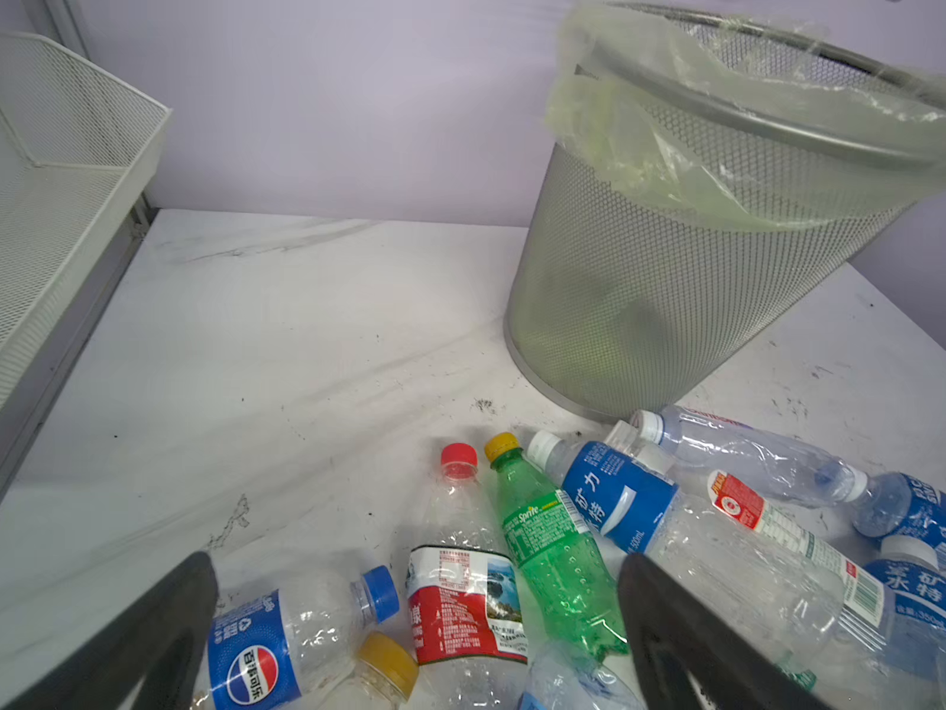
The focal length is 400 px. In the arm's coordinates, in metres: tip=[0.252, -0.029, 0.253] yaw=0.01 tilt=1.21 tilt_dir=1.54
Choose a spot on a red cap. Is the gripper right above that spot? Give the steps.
Red cap: pixel (456, 452)
Going straight down, the gripper lands at: (380, 680)
Gap right in the image ≈ 0.057 m
Gap up in the image ≈ 0.145 m
Image right, in the arm's axes = (cos(yaw), sin(yaw)) = (cos(0.01), sin(0.01)) = (1.000, 0.010)
Image up, in the arm's axes = (-sin(yaw), cos(yaw)) = (-0.010, 1.000)
Move = gap right × image right + gap up × image up = 0.057 × (1.000, 0.010) + 0.145 × (-0.010, 1.000) = (0.056, 0.146) m
Goal = tip + move = (0.252, -0.029) + (0.056, 0.146) = (0.308, 0.117) m
Distance to move = √(0.056² + 0.146²) = 0.156 m
Lined up (within 0.02 m)? 0.156 ≥ 0.02, so no
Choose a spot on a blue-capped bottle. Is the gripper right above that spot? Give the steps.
Blue-capped bottle: pixel (283, 644)
Going straight down, the gripper lands at: (380, 680)
Gap right in the image ≈ -0.059 m
Gap up in the image ≈ 0.015 m
Image right, in the arm's axes = (cos(yaw), sin(yaw)) = (cos(0.01), sin(0.01)) = (1.000, 0.010)
Image up, in the arm's axes = (-sin(yaw), cos(yaw)) = (-0.010, 1.000)
Move = gap right × image right + gap up × image up = -0.059 × (1.000, 0.010) + 0.015 × (-0.010, 1.000) = (-0.059, 0.014) m
Goal = tip + move = (0.252, -0.029) + (-0.059, 0.014) = (0.193, -0.015) m
Distance to move = √((-0.059)² + 0.014²) = 0.061 m
Lined up (within 0.02 m)? 0.061 ≥ 0.02, so no
